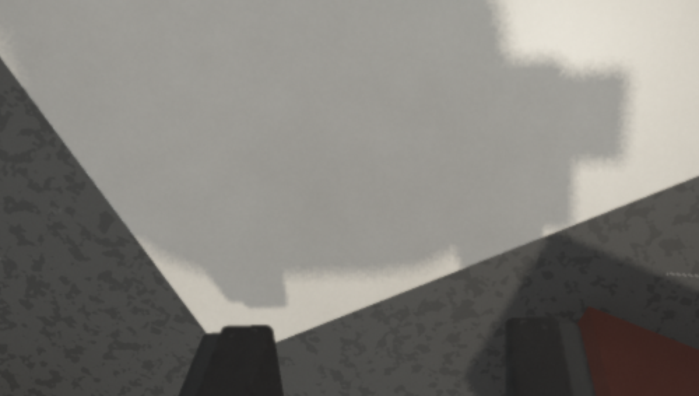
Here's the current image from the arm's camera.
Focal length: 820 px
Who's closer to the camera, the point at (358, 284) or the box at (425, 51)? The box at (425, 51) is the nearer one.
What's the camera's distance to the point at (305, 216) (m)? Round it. Roughly 0.14 meters from the viewpoint.
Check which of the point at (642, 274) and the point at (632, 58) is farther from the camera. The point at (642, 274), it's more distant.
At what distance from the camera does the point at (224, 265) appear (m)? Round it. The depth is 0.15 meters.
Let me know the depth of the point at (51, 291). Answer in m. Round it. It's roughly 0.20 meters from the lens.
